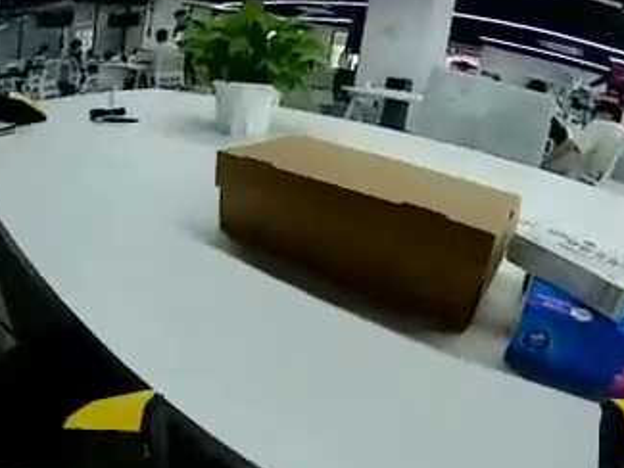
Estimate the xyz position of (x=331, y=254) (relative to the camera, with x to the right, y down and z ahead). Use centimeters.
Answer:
(1.8, 1.9, 37.8)

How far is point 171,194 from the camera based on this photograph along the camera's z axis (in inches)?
22.09

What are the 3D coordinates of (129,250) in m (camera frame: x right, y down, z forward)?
(-0.196, 0.018, 0.402)

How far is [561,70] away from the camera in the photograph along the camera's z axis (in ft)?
14.973

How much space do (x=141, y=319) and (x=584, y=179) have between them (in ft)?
8.656

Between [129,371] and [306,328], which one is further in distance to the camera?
[306,328]

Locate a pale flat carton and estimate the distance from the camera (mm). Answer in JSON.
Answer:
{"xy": [580, 263], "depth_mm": 262}

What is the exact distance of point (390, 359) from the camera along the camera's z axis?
11.53 inches

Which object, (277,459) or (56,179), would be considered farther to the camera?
(56,179)

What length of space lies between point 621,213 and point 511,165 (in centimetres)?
37.8

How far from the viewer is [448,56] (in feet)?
17.157

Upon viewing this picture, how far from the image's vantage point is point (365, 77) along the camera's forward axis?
202.37 inches

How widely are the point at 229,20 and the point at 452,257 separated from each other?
777 millimetres

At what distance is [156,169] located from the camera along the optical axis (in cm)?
65.6

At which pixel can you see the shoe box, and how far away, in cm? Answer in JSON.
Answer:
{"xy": [367, 221], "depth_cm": 34.7}

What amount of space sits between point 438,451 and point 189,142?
0.800 m

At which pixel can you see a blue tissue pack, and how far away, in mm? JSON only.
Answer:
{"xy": [588, 342], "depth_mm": 241}

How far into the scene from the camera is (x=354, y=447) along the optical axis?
0.216 metres

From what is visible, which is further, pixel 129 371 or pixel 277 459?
pixel 129 371

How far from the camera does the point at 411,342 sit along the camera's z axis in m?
0.314
